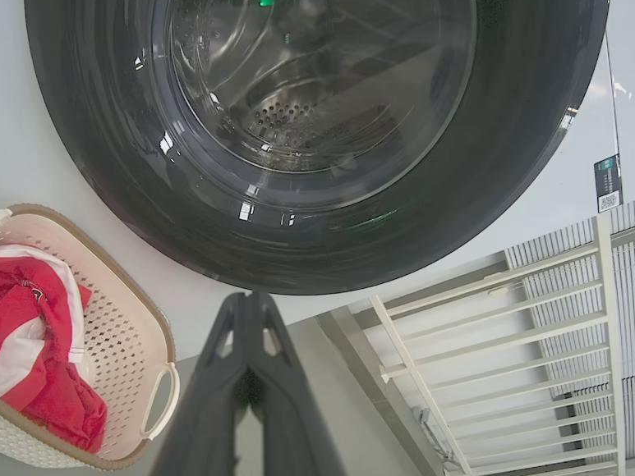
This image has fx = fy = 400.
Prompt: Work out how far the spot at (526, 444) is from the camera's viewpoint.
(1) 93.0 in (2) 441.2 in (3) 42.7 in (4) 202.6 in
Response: 1

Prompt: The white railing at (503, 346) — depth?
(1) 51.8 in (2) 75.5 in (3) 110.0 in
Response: 2

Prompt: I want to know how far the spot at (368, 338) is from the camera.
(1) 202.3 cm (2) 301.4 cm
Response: 1

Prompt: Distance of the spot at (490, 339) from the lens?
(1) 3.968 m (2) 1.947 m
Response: 2

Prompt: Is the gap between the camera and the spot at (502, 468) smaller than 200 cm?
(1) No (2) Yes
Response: 1

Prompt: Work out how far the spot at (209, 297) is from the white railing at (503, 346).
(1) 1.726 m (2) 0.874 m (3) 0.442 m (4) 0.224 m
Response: 1

